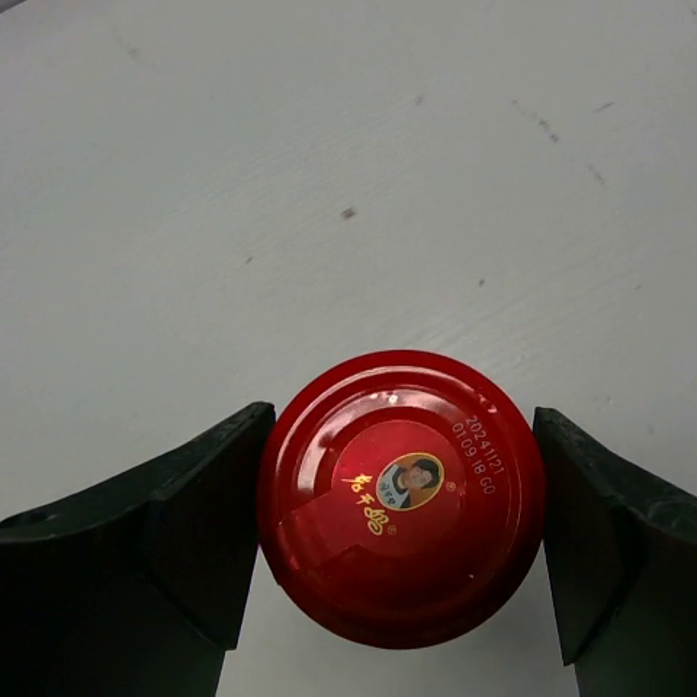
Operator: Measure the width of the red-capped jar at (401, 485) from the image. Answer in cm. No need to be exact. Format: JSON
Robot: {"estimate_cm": 6}
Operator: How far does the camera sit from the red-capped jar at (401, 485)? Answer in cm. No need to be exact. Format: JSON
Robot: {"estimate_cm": 12}
